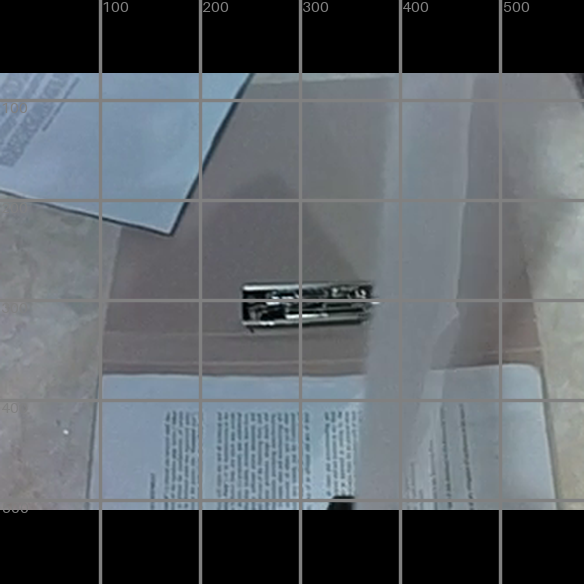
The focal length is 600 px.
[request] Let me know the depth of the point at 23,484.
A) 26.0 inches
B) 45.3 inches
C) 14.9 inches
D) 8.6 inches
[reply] C)
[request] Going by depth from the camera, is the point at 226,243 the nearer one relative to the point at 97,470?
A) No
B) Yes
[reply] A)
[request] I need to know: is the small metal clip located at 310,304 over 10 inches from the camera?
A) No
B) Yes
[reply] B)
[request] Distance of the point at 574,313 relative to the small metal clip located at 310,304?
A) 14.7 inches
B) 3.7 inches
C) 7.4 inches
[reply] C)
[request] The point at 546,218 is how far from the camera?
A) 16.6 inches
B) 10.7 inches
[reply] A)
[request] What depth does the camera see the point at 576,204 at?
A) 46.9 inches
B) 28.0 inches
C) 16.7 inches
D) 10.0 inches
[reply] C)
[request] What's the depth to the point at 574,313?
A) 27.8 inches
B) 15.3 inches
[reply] B)
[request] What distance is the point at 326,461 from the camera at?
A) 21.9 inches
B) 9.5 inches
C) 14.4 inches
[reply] C)
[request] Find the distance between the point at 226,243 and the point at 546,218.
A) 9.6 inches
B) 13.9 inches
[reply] A)
